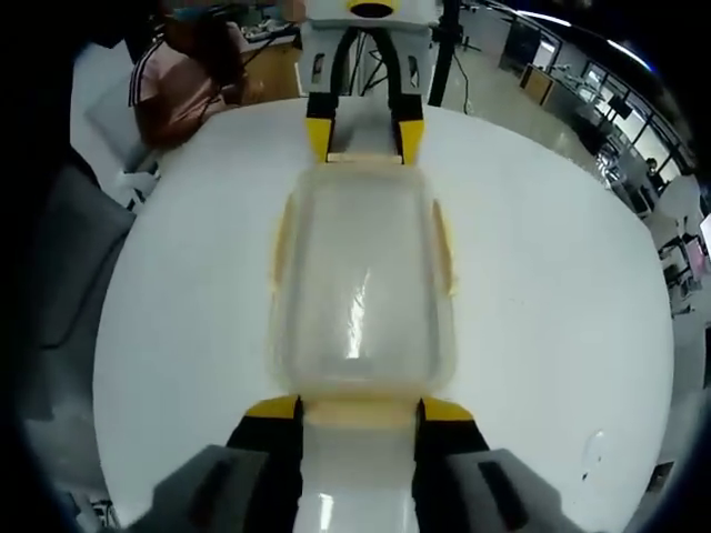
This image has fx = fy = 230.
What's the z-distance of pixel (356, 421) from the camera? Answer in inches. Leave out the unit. 4.3
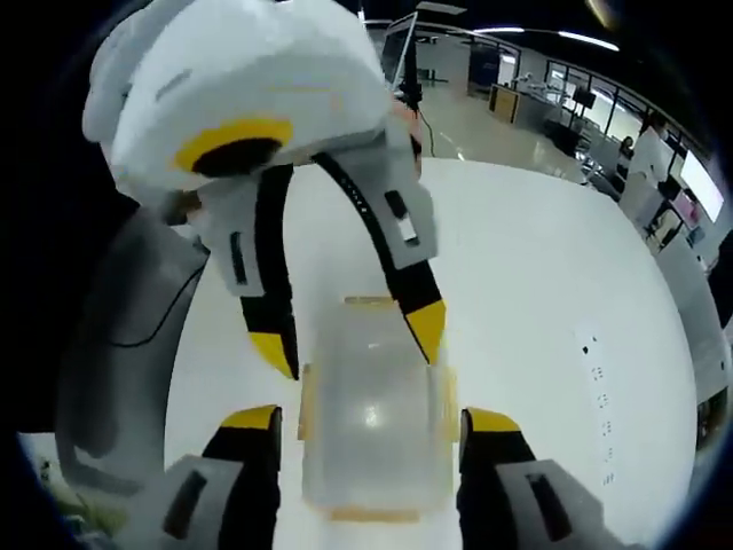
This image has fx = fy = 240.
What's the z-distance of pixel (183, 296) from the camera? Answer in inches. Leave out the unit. 12.5
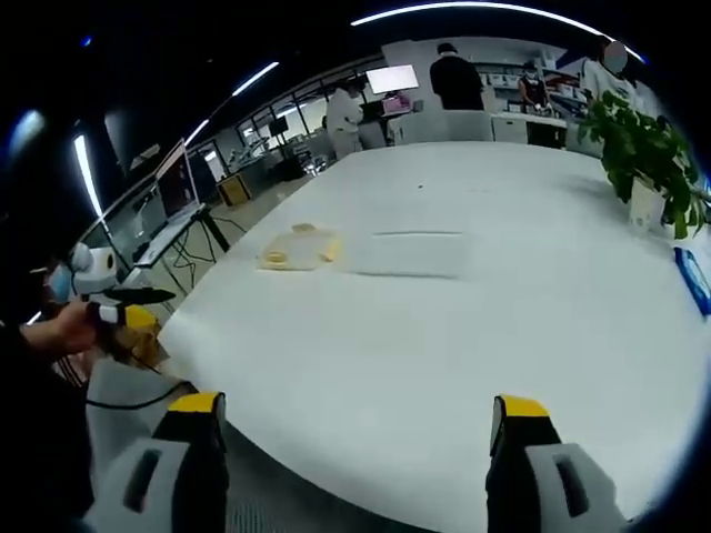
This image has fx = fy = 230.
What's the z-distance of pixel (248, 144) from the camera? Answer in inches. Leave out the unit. 185.3
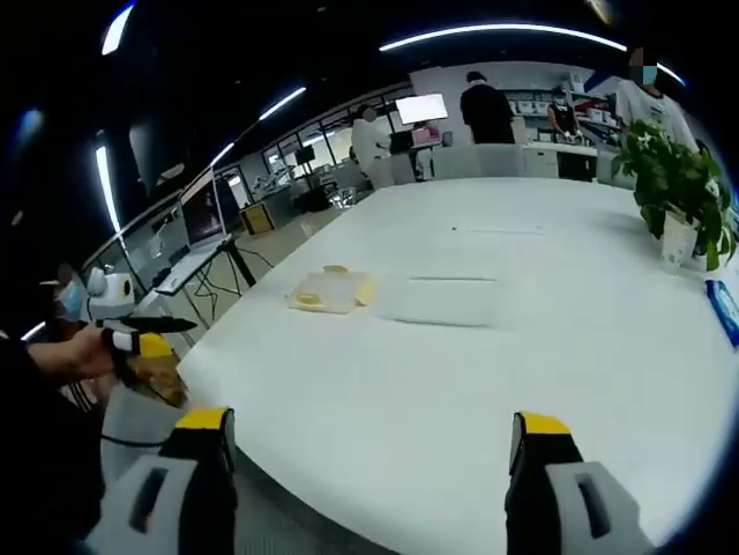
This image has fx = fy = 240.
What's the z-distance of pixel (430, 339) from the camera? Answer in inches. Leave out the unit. 12.2
